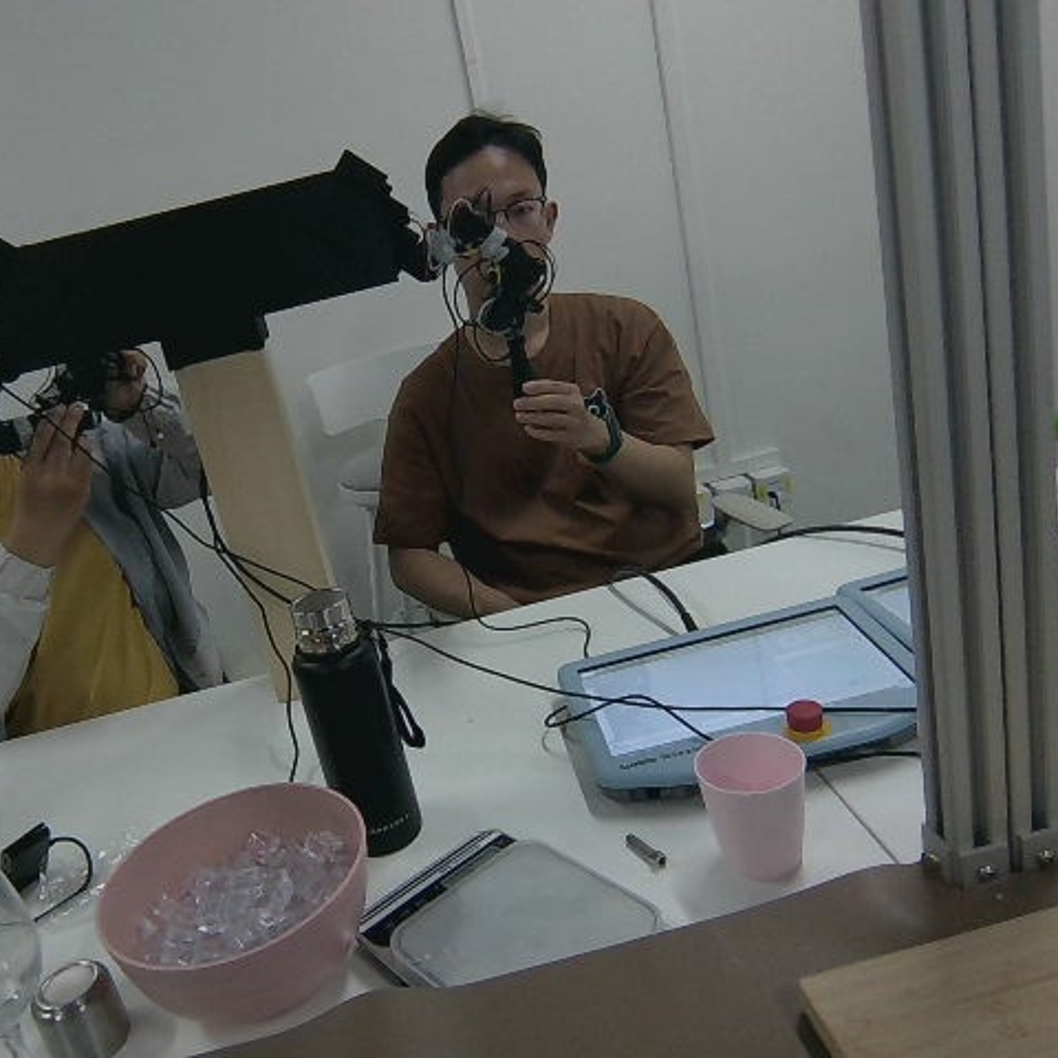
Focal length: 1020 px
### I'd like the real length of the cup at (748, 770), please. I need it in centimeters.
around 10.3 cm

